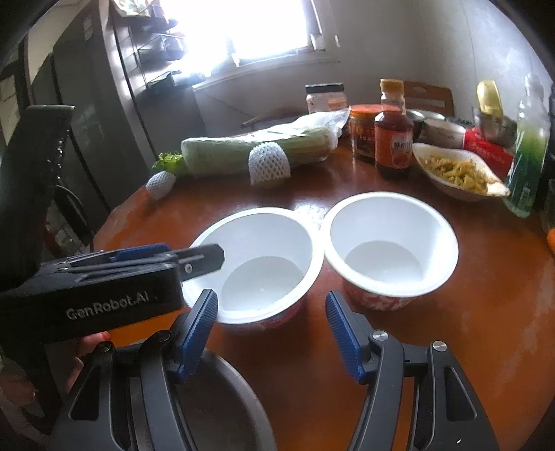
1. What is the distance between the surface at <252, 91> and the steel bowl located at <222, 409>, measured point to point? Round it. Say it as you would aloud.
One hundred forty-two centimetres
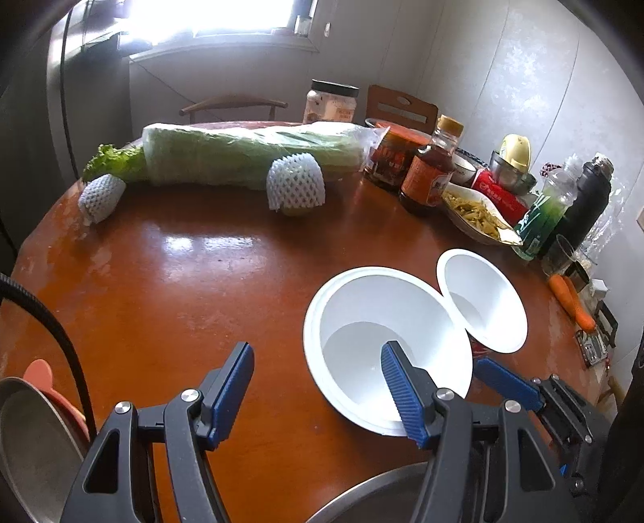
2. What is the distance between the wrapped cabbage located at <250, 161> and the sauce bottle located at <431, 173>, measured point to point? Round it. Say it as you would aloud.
Twenty-three centimetres
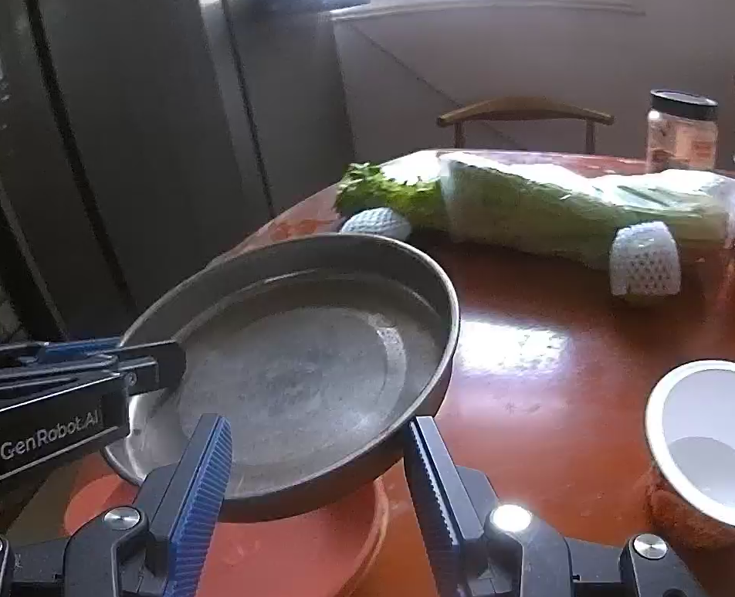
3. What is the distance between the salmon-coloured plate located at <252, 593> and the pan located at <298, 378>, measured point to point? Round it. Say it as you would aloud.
Eleven centimetres
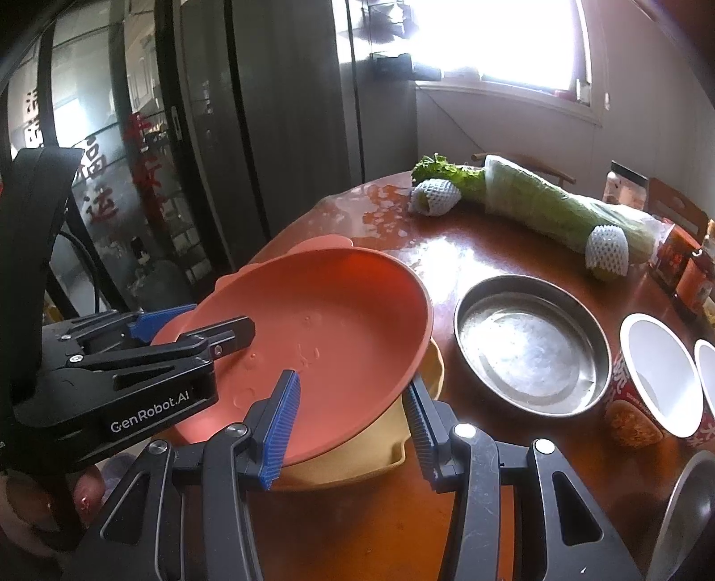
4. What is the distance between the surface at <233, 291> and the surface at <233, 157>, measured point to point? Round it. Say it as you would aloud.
One hundred fifteen centimetres
